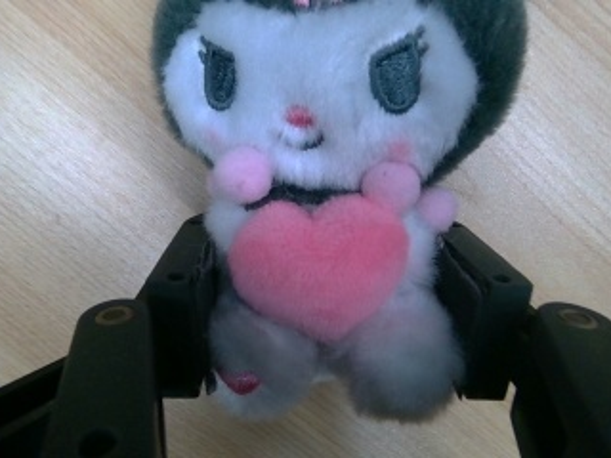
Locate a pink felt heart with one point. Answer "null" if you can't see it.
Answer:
column 316, row 220
